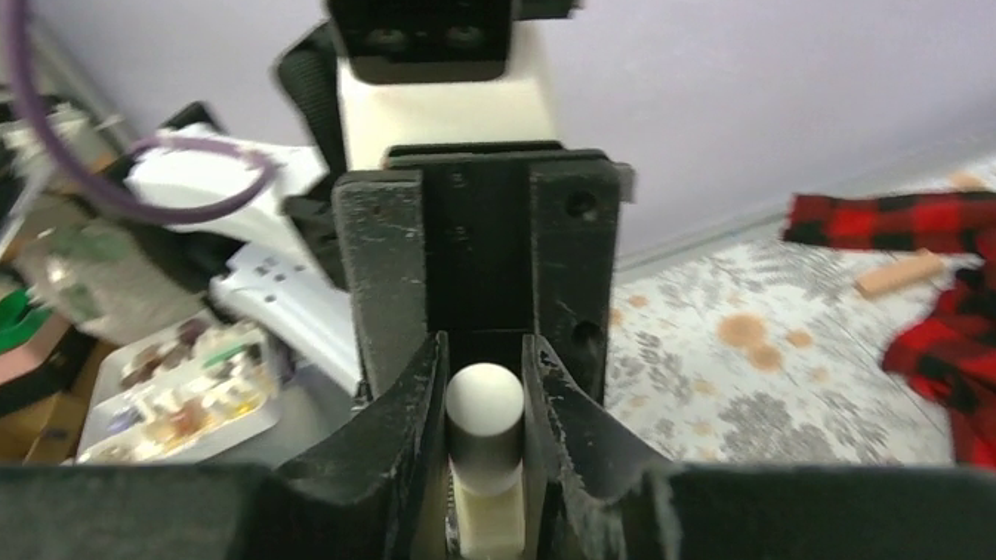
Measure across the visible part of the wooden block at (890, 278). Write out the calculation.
Physical size ≈ 8.2 cm
Opposite edges: (858, 291), (940, 259)
Apparent size = √((940 - 858)² + (291 - 259)²) = 88 px
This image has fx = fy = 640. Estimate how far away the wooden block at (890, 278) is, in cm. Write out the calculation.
Distance = focal length × physical size / apparent size = 640 × 8.2 / 88 = 59.6 cm
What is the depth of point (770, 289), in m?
0.67
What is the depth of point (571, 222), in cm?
15.6
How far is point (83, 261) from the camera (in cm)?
87.5
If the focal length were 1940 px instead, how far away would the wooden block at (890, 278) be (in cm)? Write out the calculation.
Distance = focal length × physical size / apparent size = 1940 × 8.2 / 88 = 180.8 cm
